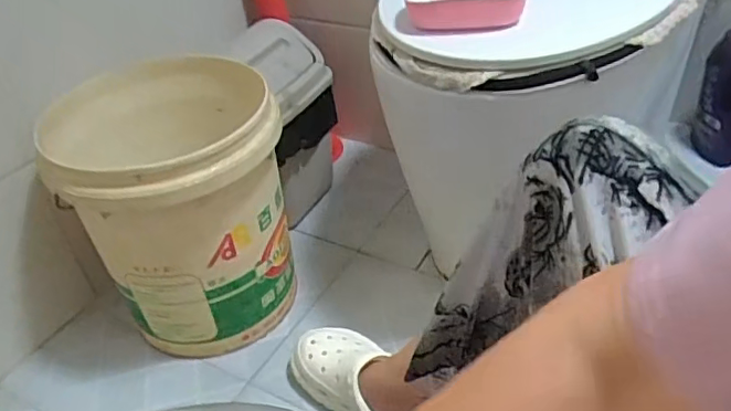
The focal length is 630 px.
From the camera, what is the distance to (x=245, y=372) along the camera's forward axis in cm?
90.4

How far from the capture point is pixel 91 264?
978 millimetres

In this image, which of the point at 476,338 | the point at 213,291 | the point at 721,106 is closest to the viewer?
the point at 476,338

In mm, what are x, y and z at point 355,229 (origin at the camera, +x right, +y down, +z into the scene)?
(-19, 43, 1134)

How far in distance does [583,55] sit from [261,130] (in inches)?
15.02

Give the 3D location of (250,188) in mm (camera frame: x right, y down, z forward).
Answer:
(-147, -22, 796)

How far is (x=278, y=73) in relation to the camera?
1004 millimetres

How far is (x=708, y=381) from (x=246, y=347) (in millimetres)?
793

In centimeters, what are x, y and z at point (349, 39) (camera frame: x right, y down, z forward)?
(-2.9, -30.0, 113.1)

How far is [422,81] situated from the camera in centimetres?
65.9

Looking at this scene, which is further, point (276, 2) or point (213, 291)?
point (276, 2)

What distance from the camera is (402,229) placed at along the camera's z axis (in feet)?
3.68

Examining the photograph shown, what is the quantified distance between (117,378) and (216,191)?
365 millimetres

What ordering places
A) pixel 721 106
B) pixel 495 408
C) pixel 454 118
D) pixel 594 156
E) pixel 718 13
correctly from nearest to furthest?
pixel 495 408, pixel 594 156, pixel 454 118, pixel 718 13, pixel 721 106

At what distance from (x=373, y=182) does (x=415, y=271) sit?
281 mm

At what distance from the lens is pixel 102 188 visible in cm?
70.3

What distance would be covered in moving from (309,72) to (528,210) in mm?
587

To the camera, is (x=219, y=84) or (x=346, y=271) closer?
(x=219, y=84)

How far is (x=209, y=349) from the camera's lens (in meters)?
0.93

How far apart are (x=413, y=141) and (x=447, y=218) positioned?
0.18m

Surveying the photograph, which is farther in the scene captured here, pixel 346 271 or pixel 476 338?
pixel 346 271

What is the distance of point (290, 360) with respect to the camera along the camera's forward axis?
86.6 cm

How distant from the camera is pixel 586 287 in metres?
0.27
